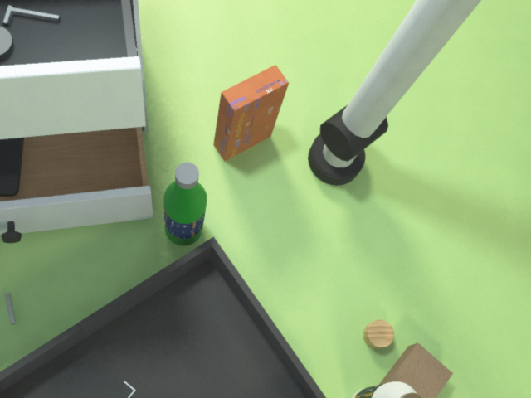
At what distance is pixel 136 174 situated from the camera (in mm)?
1017

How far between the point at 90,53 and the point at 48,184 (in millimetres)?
382

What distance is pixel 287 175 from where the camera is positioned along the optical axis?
106.3cm

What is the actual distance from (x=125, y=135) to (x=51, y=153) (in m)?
0.120

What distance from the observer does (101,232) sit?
98.6cm

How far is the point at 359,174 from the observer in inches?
42.61

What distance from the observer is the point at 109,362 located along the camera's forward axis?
0.918 meters

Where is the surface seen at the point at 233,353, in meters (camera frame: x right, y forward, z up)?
(-0.048, 0.947, -0.232)

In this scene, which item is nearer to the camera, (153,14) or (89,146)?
(89,146)

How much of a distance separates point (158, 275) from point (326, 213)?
0.306 metres

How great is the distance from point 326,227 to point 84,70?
1.924 feet

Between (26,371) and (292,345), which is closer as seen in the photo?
(26,371)

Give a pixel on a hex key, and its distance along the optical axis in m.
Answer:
(28, 14), 0.667 m

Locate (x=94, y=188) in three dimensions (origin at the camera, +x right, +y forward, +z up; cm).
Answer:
(-27.0, 99.9, 1.6)

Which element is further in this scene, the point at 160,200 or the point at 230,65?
the point at 230,65

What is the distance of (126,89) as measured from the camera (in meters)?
0.573

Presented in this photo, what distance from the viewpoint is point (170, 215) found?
2.886ft

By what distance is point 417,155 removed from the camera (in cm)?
111.1
